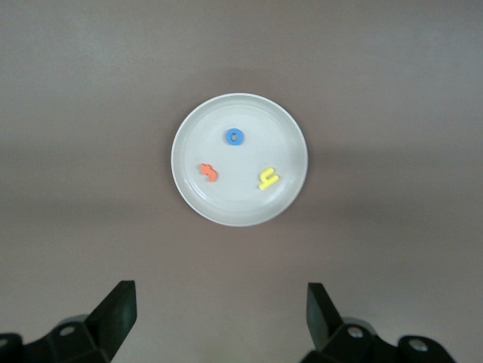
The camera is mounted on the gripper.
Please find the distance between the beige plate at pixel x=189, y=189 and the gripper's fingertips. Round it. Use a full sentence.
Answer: From the end effector fingertips to the beige plate at pixel x=189, y=189 it is 30 centimeters.
